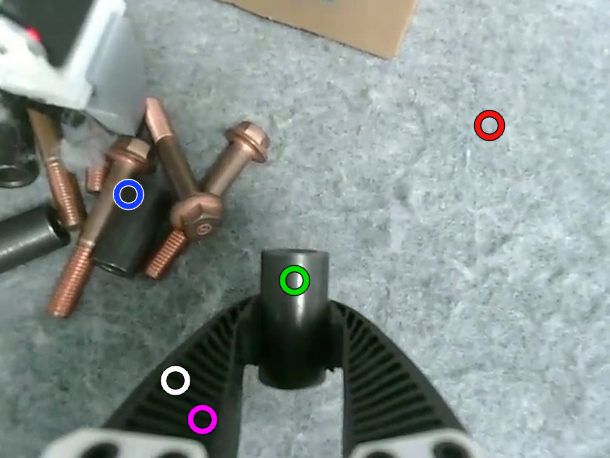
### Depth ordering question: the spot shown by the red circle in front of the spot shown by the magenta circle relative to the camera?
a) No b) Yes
a)

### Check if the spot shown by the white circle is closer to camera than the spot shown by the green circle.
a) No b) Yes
b)

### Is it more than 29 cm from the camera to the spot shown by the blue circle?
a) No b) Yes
a)

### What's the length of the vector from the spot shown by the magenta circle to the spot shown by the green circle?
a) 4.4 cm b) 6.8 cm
a)

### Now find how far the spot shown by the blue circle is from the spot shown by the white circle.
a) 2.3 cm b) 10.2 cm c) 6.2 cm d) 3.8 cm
b)

